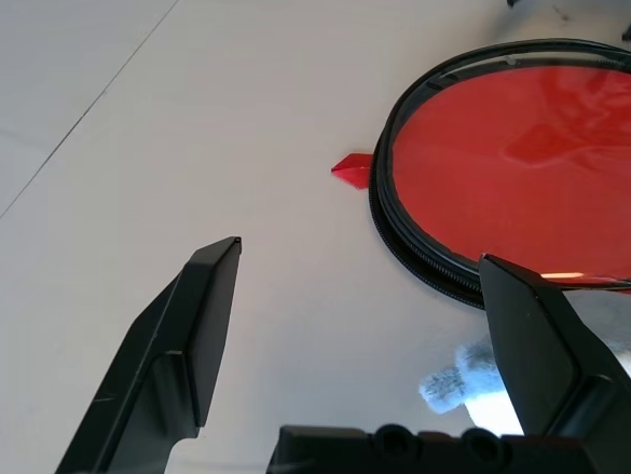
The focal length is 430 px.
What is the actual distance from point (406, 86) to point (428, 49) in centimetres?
3.9

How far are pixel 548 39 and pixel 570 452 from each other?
289 mm

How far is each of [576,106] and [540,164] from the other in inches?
1.87

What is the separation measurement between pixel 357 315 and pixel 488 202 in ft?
0.316

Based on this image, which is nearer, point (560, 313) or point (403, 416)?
point (560, 313)

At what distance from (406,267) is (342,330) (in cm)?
5.0

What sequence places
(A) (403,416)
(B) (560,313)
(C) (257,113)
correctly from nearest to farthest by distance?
1. (B) (560,313)
2. (A) (403,416)
3. (C) (257,113)

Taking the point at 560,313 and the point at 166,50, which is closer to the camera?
the point at 560,313

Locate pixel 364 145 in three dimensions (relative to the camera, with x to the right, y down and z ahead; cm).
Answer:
(3.2, -6.1, 28.3)

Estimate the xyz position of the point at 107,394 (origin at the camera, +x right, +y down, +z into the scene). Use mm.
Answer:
(-34, 26, 70)

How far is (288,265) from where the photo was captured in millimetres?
256

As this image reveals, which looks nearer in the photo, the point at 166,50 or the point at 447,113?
the point at 447,113

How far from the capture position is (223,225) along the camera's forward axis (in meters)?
0.276

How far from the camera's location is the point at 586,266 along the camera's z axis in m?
0.206

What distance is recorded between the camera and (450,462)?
0.057 metres

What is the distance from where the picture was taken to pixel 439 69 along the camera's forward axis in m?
0.275

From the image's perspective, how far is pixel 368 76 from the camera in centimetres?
30.9

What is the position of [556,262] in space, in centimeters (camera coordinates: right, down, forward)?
(12.1, 1.3, 21.1)

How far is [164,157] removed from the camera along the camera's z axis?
1.037 feet

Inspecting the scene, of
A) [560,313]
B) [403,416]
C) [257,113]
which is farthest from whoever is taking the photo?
[257,113]

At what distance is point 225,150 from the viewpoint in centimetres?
30.5

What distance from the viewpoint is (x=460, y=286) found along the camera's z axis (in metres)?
0.221

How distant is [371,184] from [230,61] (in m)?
0.176
